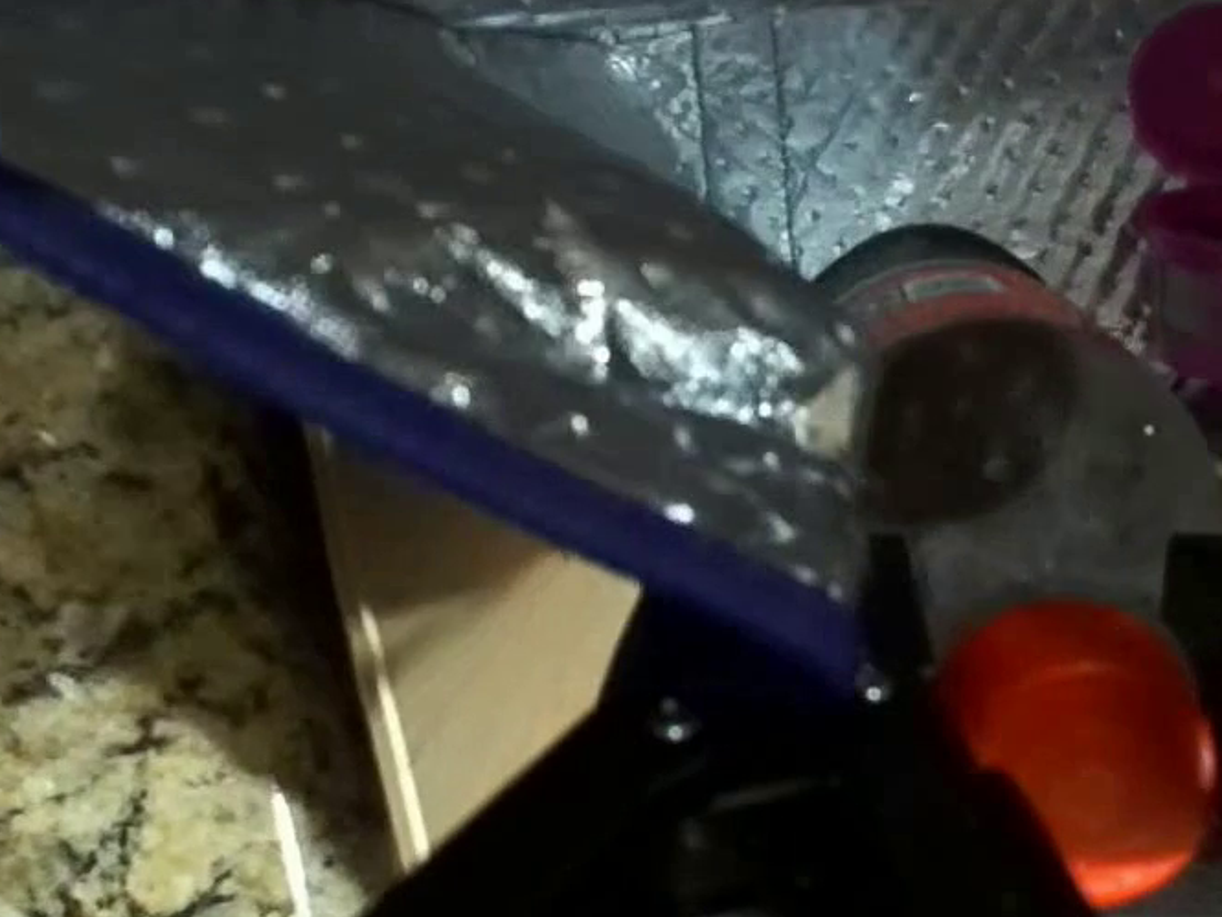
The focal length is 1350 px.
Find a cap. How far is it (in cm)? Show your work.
Position in the image: (1061, 684)
Opposite edges: (1004, 614), (1195, 854)
Size in the image = √((1195 - 1004)² + (854 - 614)²) = 307 px
Physical size ≈ 3.1 cm
Depth = focal length × physical size / size in the image = 1350 × 3.1 / 307 = 13.6 cm
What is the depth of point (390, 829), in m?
0.251
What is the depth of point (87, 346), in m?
0.226
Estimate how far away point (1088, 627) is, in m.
0.140
